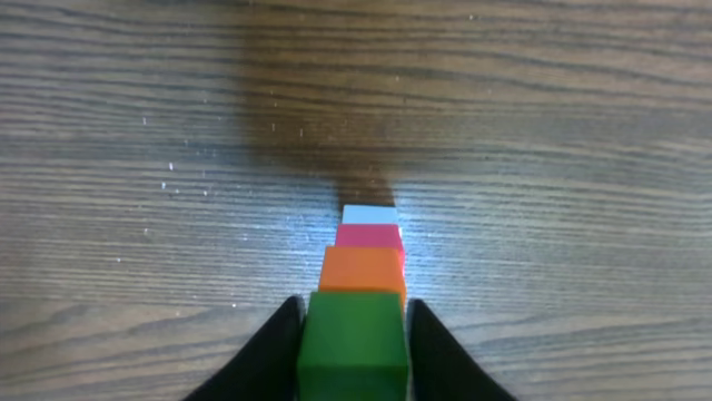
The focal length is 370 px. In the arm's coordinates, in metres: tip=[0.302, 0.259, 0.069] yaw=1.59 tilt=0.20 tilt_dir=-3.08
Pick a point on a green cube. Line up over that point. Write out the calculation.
Green cube: at (352, 363)
Spot straight below the gripper: (355, 316)
Gap right in the picture ≈ 0.000 m
Gap up in the picture ≈ 0.007 m, after correcting for the viewing angle (in raw pixels, the point is below the landing spot)
Picture right, in the arm's axes = (cos(yaw), sin(yaw)) = (cos(1.59), sin(1.59)) = (-0.019, 1.000)
Picture up, in the arm's axes = (-sin(yaw), cos(yaw)) = (-1.000, -0.019)
Move = gap right × picture right + gap up × picture up = 0.000 × (-0.019, 1.000) + 0.007 × (-1.000, -0.019) = (-0.007, 0.000) m
New position = tip + move = (0.302, 0.259) + (-0.007, 0.000) = (0.295, 0.259) m
Length of the move = √((-0.007)² + 0.000²) = 0.007 m
Lined up before moving (within 0.02 m)? 0.007 < 0.02, so yes
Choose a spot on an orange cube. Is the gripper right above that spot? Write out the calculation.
Orange cube: at (359, 269)
Spot straight below the gripper: (355, 316)
Gap right in the picture ≈ 0.001 m
Gap up in the picture ≈ 0.006 m
Picture right, in the arm's axes = (cos(yaw), sin(yaw)) = (cos(1.59), sin(1.59)) = (-0.019, 1.000)
Picture up, in the arm's axes = (-sin(yaw), cos(yaw)) = (-1.000, -0.019)
Move = gap right × picture right + gap up × picture up = 0.001 × (-0.019, 1.000) + 0.006 × (-1.000, -0.019) = (-0.006, 0.001) m
New position = tip + move = (0.302, 0.259) + (-0.006, 0.001) = (0.296, 0.260) m
Length of the move = √((-0.006)² + 0.001²) = 0.006 m
Lined up (within 0.02 m)? 0.006 < 0.02, so yes
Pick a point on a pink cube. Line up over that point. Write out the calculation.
Pink cube: at (367, 235)
Spot straight below the gripper: (355, 316)
Gap right in the picture ≈ 0.003 m
Gap up in the picture ≈ 0.005 m
Picture right, in the arm's axes = (cos(yaw), sin(yaw)) = (cos(1.59), sin(1.59)) = (-0.019, 1.000)
Picture up, in the arm's axes = (-sin(yaw), cos(yaw)) = (-1.000, -0.019)
Move = gap right × picture right + gap up × picture up = 0.003 × (-0.019, 1.000) + 0.005 × (-1.000, -0.019) = (-0.005, 0.003) m
New position = tip + move = (0.302, 0.259) + (-0.005, 0.003) = (0.297, 0.262) m
Length of the move = √((-0.005)² + 0.003²) = 0.006 m
Lined up before moving (within 0.02 m)? 0.006 < 0.02, so yes
